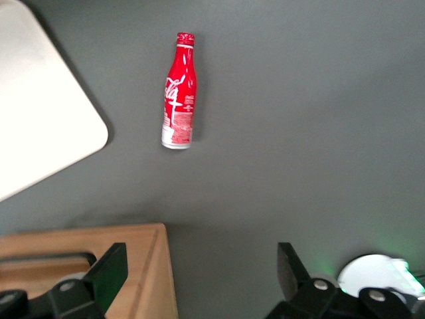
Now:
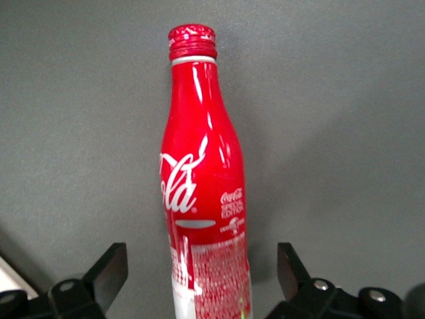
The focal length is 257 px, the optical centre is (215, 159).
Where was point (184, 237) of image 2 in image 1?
[170, 108]
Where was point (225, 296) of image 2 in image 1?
[181, 131]
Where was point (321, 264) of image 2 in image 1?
[222, 137]
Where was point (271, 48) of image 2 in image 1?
[217, 44]
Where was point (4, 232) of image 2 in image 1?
[97, 98]
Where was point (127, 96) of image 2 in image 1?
[156, 52]
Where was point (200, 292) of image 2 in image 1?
[173, 128]
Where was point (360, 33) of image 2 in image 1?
[254, 45]
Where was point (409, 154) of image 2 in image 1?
[265, 99]
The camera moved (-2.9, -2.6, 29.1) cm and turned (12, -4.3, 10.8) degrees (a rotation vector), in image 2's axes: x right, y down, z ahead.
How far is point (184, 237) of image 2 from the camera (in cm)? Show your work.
Same point in image 1: (170, 108)
Lens distortion: small
Corrected for the turn = (170, 108) rotated by (-12, 4.3, -10.8) degrees = (187, 170)
Disparity in y = 170 - 237 = -67 px
Pixels from centre = 170 - 159 = 11 px
Depth = (focal length · move down - pixels from centre · move ahead) / disparity = (257 · (-2.6) - 11 · 29.1) / (-67) = (-668.2 - 320.1) / (-67) = -988.3 / (-67) = 14.8 cm
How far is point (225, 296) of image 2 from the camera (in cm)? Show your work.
Same point in image 1: (181, 131)
Lens distortion: small
Corrected for the turn = (181, 131) rotated by (-12, 4.3, -10.8) degrees = (201, 190)
Disparity in y = 190 - 296 = -106 px
Pixels from centre = 190 - 159 = 31 px
Depth = (focal length · move down - pixels from centre · move ahead) / disparity = (257 · (-2.6) - 31 · 29.1) / (-106) = (-668.2 - 902.1) / (-106) = -1570.3 / (-106) = 14.8 cm
